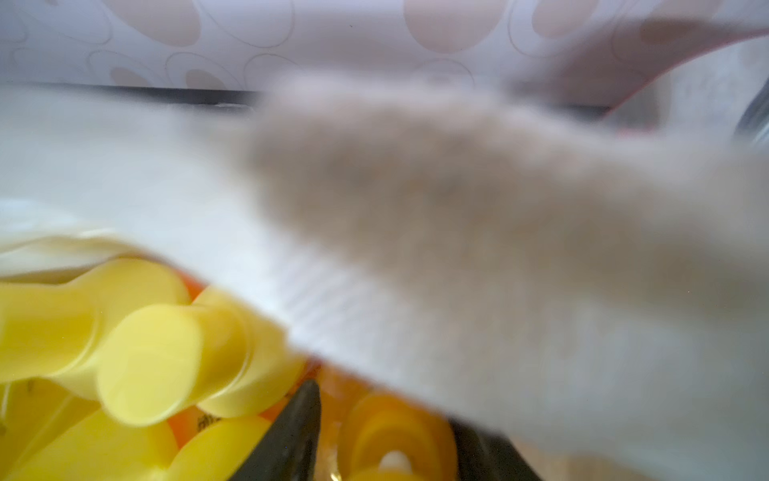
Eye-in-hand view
Which horizontal and vertical shift centers the end effector on the big yellow bottle at 94,306, in inches? Number only. Positive means left and up. Answer: 4.1, 1.0
In the direction the fingers point, how far is the big yellow bottle at 94,306 ahead of the jaws, in inches? Number only. Answer: 0.5
